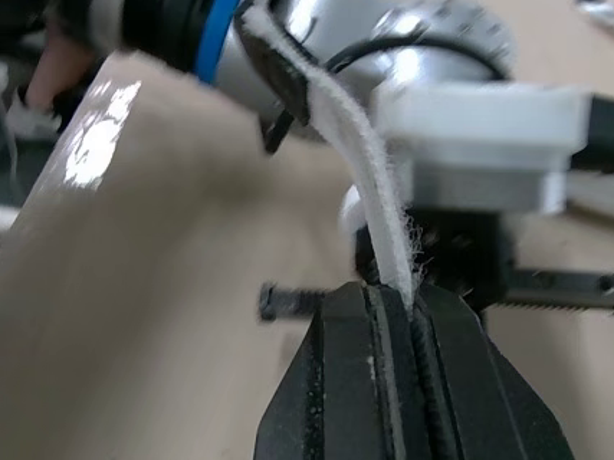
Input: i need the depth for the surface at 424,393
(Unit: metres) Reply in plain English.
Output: From the lens, the surface at 424,393 is about 0.06 metres away.
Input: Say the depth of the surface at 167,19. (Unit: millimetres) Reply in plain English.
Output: The depth of the surface at 167,19 is 214 millimetres.
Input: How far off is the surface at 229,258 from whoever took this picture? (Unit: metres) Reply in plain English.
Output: From the lens, the surface at 229,258 is about 0.27 metres away.
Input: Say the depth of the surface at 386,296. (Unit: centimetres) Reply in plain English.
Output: The estimated depth of the surface at 386,296 from the camera is 8 centimetres.
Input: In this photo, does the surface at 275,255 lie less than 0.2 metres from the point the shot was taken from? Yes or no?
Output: no
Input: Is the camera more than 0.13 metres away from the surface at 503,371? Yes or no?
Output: no
